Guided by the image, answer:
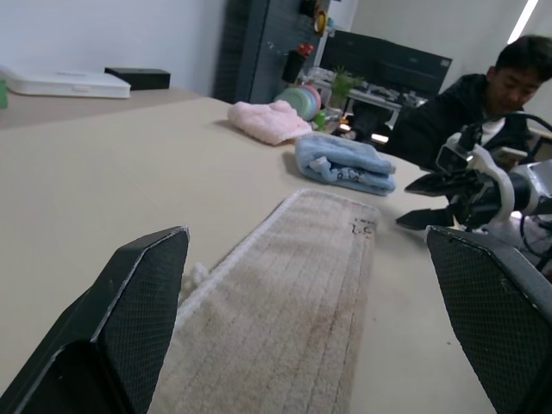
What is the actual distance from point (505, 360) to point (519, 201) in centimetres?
37.8

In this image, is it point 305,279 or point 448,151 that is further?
point 448,151

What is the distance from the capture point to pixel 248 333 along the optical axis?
0.209 meters

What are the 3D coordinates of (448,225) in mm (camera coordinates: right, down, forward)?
(215, 21, 420)

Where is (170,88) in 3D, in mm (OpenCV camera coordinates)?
(-263, -299, 837)

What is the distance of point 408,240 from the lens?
406 mm

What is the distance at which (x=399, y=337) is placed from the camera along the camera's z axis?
24.9 centimetres

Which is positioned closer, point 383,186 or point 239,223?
point 239,223

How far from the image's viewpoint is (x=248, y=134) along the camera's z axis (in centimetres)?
63.7

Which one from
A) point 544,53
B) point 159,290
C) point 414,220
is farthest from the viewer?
point 544,53

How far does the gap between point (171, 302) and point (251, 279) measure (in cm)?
17.4

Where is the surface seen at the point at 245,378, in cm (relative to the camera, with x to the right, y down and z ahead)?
(-1.7, 9.2, 18.2)

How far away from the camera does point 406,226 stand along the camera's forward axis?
430 mm

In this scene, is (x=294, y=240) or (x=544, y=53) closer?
(x=294, y=240)

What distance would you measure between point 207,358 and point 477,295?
5.98 inches

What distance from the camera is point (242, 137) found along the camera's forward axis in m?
0.623

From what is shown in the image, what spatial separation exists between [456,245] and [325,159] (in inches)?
16.82

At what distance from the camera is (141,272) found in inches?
2.83

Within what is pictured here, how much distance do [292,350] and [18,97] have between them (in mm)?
578

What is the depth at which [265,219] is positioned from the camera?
363 mm

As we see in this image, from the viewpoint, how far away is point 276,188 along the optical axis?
1.472ft

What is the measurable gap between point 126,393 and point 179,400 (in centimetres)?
11.7

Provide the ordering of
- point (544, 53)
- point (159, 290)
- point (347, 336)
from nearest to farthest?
point (159, 290) → point (347, 336) → point (544, 53)
